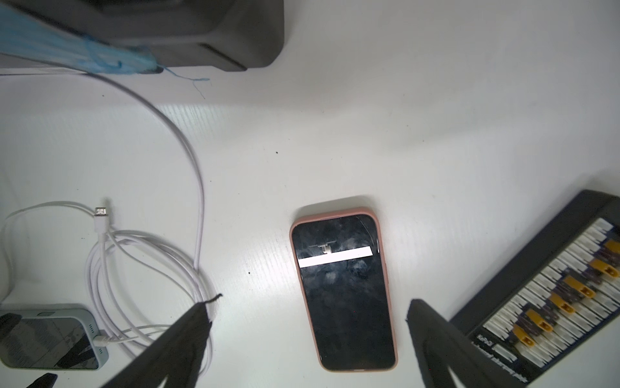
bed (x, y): not in frame
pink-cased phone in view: yes
